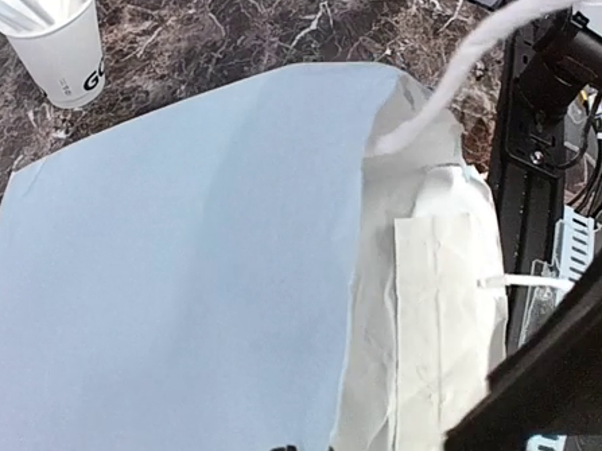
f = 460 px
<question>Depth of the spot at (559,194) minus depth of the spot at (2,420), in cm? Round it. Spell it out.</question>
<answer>fourteen centimetres</answer>
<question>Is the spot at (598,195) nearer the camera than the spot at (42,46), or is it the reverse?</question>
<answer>the spot at (42,46)</answer>
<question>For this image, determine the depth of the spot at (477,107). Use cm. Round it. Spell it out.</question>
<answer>forty-four centimetres</answer>
